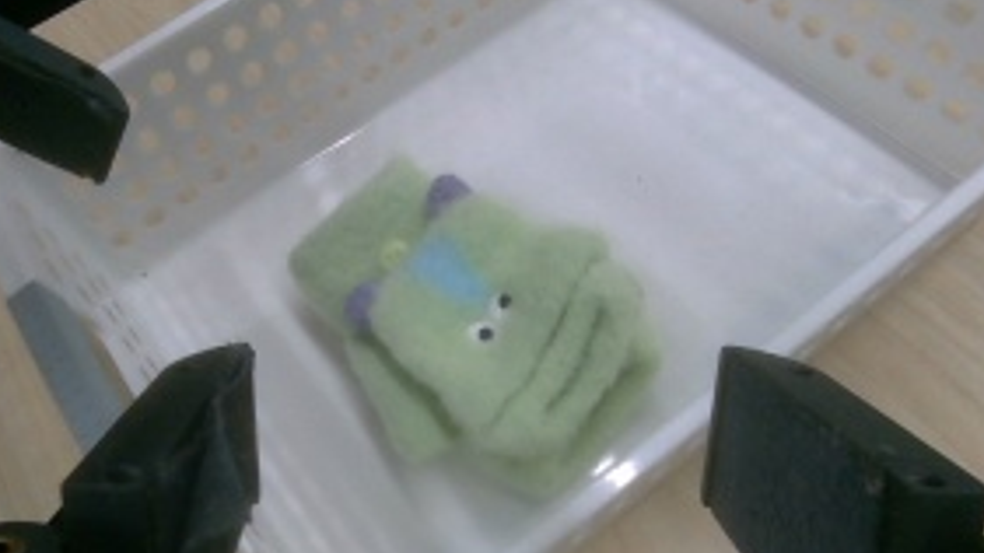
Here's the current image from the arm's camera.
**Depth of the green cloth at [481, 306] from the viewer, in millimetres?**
about 234 millimetres

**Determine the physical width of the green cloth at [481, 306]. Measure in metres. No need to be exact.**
about 0.12 metres

